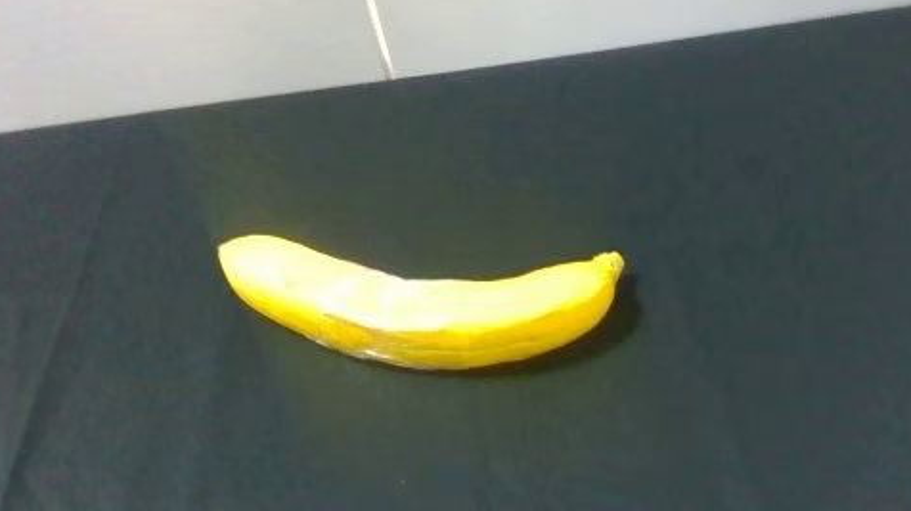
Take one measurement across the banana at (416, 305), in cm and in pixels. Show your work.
True span ≈ 17.2 cm
Edge pixels: (239, 297), (604, 314)
Apparent span = √((604 - 239)² + (314 - 297)²) = 365 px
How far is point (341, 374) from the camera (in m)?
0.517
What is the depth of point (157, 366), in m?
0.533
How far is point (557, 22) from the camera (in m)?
0.655
